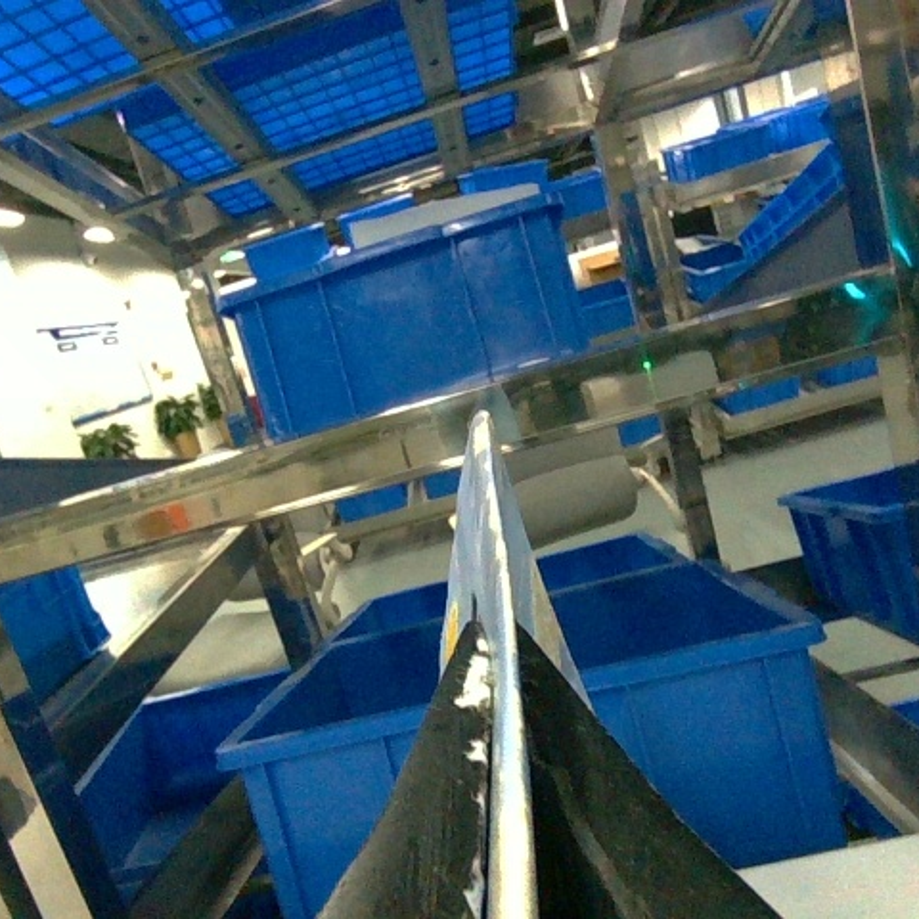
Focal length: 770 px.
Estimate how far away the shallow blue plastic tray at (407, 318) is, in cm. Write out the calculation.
Physical size ≈ 33.0 cm
Edges: (250, 365), (568, 272)
Apparent size = √((568 - 250)² + (365 - 272)²) = 331 px
Depth = focal length × physical size / apparent size = 770 × 33.0 / 331 = 76.8 cm
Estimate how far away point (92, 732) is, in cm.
74.1
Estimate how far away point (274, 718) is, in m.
0.73
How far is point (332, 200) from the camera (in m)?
1.09
